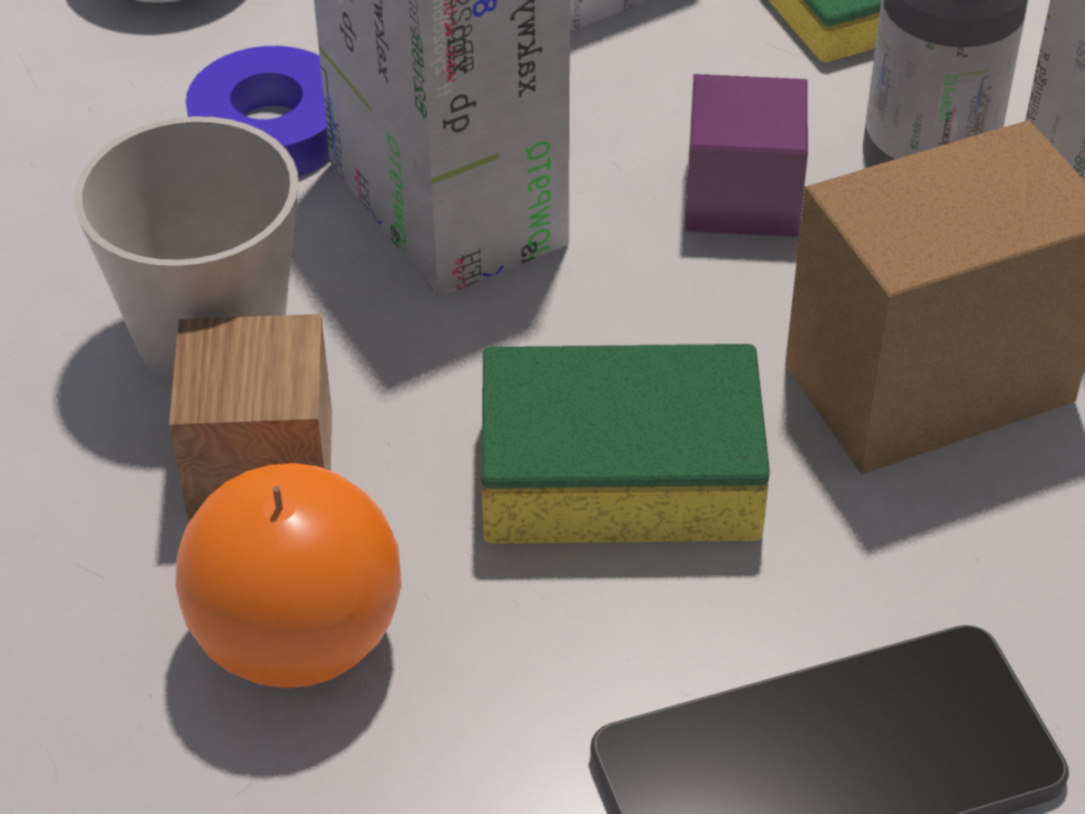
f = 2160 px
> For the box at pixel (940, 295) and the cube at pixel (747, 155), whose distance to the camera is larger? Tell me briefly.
the cube
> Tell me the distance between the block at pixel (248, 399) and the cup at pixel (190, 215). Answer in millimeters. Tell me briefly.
Looks like 123 mm.
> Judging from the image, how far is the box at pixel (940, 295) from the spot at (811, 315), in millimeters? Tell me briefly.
Approximately 69 mm.
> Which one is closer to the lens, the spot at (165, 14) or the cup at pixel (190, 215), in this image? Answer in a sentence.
The cup at pixel (190, 215) is the nearer one.
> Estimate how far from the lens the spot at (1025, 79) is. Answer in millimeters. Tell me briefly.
Around 981 mm.
